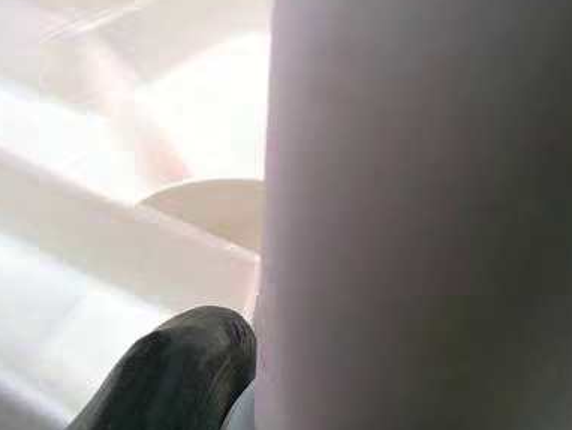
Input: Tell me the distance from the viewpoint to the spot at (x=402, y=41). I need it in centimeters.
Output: 4.7
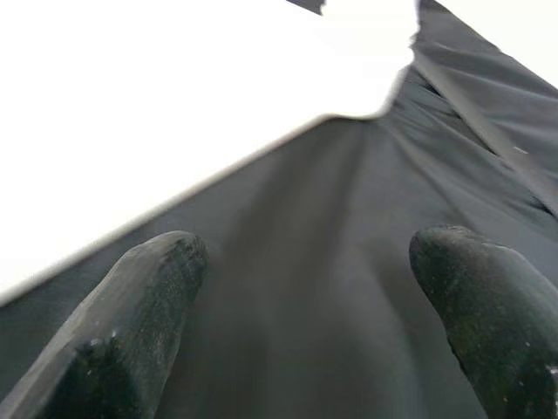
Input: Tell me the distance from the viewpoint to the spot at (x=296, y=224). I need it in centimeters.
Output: 14.3
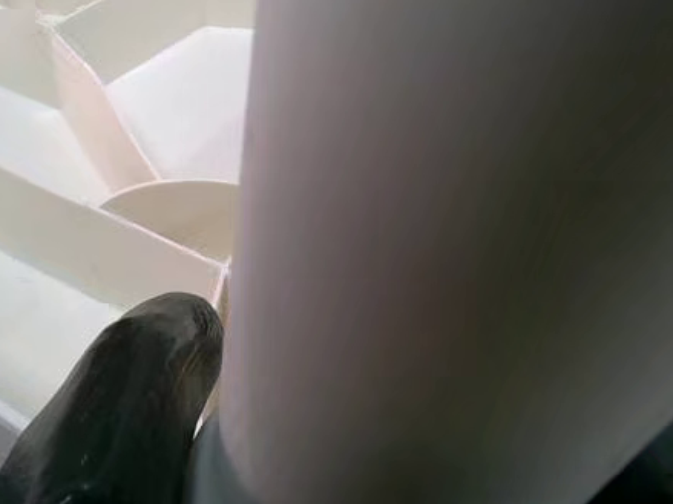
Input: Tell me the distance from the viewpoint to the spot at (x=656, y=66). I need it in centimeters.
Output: 4.2
